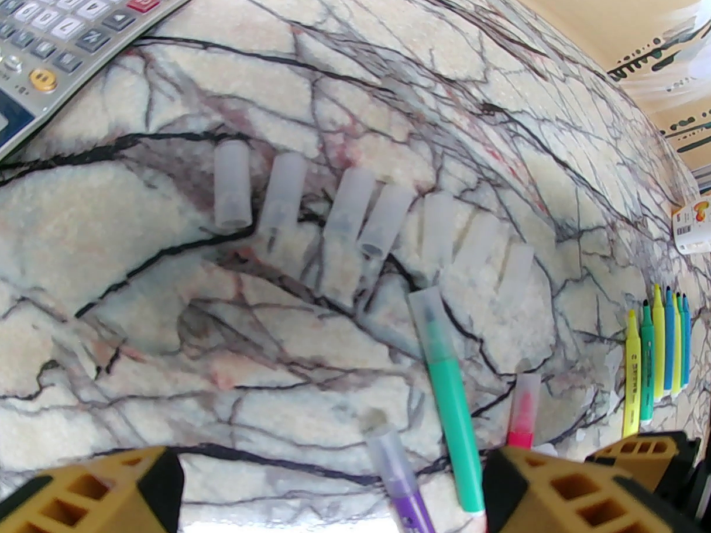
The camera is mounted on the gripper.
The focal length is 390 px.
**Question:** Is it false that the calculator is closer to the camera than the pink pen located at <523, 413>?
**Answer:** no

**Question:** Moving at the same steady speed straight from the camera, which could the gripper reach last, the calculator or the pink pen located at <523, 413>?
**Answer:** the pink pen

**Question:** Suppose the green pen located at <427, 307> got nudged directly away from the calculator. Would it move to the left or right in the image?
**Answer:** right

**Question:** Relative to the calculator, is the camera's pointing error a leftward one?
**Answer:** no

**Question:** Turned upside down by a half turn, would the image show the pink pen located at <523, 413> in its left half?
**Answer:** yes

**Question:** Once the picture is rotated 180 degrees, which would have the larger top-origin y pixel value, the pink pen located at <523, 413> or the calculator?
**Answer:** the calculator

